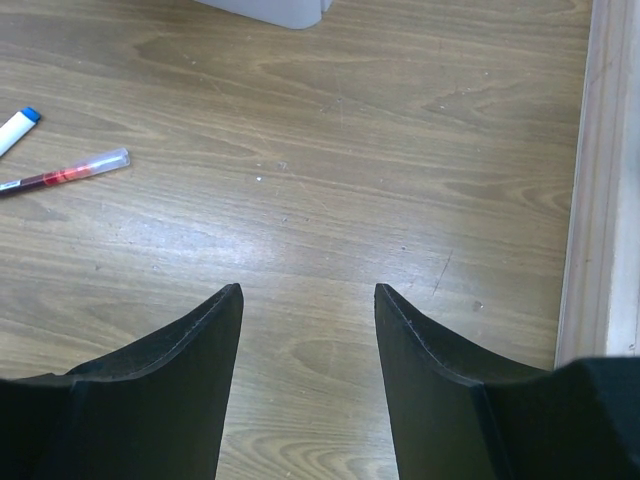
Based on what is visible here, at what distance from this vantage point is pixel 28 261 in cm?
30.1

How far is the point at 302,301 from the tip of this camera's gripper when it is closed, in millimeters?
141

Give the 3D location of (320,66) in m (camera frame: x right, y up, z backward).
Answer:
(-0.002, 0.140, -0.313)

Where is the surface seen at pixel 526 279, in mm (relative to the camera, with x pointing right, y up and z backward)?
(148, -27, -282)

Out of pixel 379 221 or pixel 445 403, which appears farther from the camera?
pixel 379 221

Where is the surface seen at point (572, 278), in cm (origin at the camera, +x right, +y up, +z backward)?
(17.4, -2.5, -27.0)

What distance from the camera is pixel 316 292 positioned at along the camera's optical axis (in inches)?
11.34

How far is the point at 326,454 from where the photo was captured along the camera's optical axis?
10.72 inches

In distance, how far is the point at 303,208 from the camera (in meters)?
0.297

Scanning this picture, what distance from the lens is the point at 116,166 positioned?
11.94 inches

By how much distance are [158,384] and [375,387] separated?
226 mm

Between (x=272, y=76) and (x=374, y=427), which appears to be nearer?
(x=374, y=427)

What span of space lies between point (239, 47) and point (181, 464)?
1.029 ft

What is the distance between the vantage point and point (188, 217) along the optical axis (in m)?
0.300

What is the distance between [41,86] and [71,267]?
15.5 cm

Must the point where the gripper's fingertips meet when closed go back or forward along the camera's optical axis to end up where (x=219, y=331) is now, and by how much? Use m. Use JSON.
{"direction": "back", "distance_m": 0.032}

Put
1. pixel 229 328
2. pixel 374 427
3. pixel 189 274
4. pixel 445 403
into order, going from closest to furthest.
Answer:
pixel 445 403, pixel 229 328, pixel 374 427, pixel 189 274

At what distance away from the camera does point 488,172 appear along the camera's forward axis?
0.295 metres

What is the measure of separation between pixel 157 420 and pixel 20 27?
40.3 cm

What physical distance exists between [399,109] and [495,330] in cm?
18.0

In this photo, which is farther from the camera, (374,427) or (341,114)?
(341,114)

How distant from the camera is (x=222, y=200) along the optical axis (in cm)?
30.1

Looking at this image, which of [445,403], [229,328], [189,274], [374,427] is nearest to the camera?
[445,403]

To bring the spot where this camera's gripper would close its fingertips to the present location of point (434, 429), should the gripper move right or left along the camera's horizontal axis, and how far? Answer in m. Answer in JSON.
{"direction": "right", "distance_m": 0.027}

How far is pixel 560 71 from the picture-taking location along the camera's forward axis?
30.3 cm

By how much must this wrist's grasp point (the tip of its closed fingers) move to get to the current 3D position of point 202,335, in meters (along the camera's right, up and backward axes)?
(-0.025, -0.004, 0.048)

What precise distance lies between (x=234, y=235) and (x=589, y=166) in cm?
26.0
